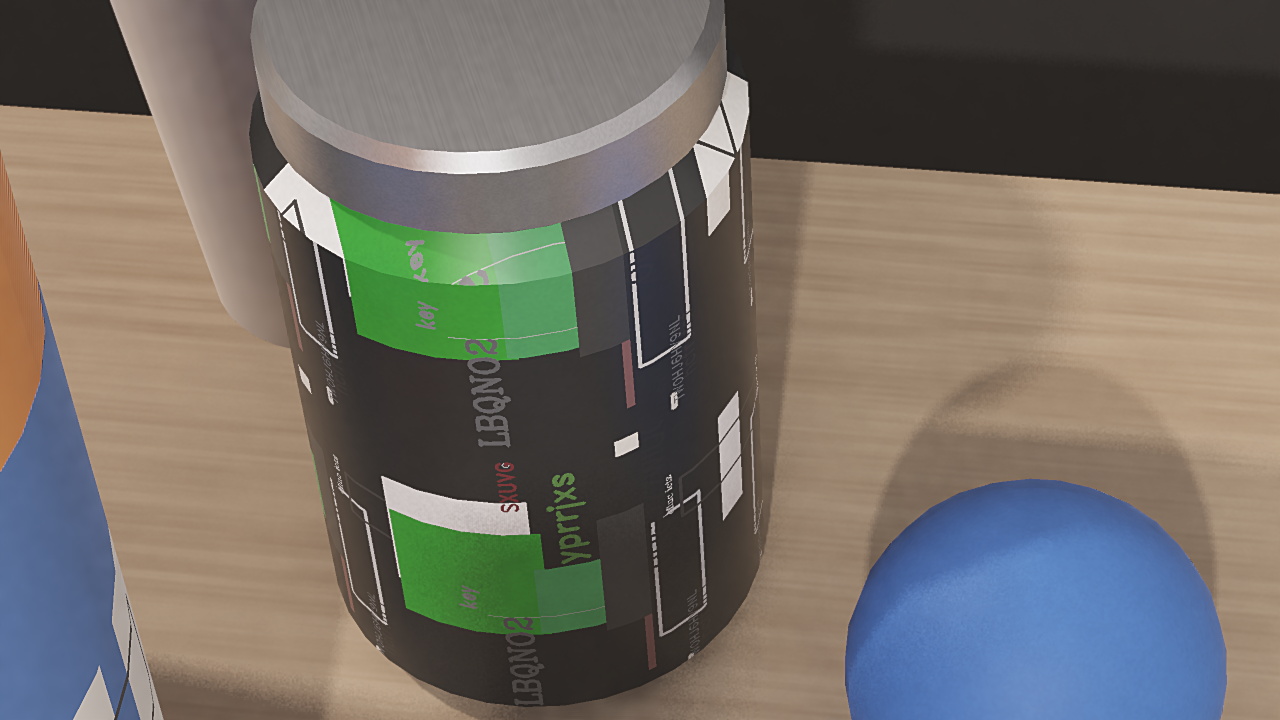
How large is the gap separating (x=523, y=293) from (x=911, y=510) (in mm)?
122

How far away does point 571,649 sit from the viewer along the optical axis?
45.8 centimetres

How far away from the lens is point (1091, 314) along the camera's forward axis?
530mm

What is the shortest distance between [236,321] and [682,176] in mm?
156

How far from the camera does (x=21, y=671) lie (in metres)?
0.323

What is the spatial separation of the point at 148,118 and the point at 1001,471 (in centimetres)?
18.9

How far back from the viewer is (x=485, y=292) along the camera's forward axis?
400mm

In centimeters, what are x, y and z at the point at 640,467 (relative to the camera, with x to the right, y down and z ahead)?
(0.0, 1.6, 43.4)

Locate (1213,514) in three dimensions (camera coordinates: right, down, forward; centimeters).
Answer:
(9.7, 2.6, 49.6)

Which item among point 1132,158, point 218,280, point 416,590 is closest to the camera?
point 416,590

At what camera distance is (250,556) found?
1.644ft

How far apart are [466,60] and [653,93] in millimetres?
27

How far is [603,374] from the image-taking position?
41.6cm

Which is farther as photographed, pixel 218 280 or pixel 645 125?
pixel 218 280

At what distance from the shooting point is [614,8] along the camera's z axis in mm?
407

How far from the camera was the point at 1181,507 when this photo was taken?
1.632ft

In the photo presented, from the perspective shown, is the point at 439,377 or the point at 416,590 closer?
the point at 439,377

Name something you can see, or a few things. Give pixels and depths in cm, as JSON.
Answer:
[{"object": "jar", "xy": [520, 327], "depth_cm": 40.5}]
